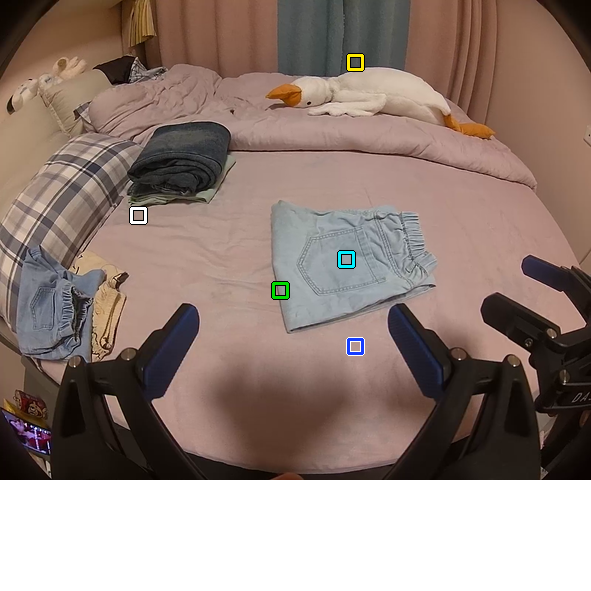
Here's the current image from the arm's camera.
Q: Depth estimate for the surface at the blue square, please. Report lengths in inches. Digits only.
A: 9.9
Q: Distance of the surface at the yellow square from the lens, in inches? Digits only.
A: 36.9
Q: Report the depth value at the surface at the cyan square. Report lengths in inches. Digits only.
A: 13.1
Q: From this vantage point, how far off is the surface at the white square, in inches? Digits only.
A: 17.0
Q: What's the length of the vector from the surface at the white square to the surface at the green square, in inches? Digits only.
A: 15.1
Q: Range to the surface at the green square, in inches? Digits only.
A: 11.9
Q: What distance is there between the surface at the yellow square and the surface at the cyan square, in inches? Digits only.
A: 47.9
